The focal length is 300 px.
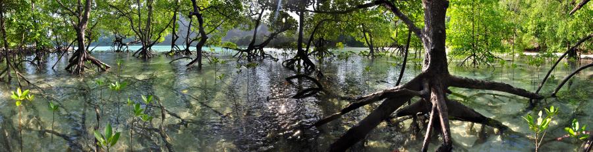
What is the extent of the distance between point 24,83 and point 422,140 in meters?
12.9

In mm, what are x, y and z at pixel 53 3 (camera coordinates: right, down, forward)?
(-18900, -5616, 23531)

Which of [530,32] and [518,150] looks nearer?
[518,150]

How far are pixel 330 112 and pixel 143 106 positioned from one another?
15.2 feet

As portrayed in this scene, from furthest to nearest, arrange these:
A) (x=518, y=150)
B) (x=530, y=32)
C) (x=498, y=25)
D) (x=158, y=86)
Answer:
(x=530, y=32) → (x=498, y=25) → (x=158, y=86) → (x=518, y=150)

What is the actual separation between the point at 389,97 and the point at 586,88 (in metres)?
8.45

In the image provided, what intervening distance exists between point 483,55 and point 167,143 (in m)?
16.6

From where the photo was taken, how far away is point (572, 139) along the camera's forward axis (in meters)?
4.48

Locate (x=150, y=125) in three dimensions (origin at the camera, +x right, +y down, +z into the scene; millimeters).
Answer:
(-2836, 967, 5875)

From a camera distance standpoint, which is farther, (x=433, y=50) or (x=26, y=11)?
(x=26, y=11)

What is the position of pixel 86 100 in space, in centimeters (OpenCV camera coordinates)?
(-549, 65, 790)

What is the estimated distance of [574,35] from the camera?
56.5ft

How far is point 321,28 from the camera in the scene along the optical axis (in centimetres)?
1888

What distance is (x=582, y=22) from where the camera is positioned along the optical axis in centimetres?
1611

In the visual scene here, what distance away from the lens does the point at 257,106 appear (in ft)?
26.1

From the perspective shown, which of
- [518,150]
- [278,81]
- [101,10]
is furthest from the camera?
[101,10]

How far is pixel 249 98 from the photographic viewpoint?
8.88 meters

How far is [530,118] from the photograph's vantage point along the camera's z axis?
3.01m

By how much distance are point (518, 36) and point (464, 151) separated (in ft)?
101

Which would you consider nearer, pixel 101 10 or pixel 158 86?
pixel 158 86

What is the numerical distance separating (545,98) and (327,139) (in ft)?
18.0

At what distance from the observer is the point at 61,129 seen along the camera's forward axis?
214 inches

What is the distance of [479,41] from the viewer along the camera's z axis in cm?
1625
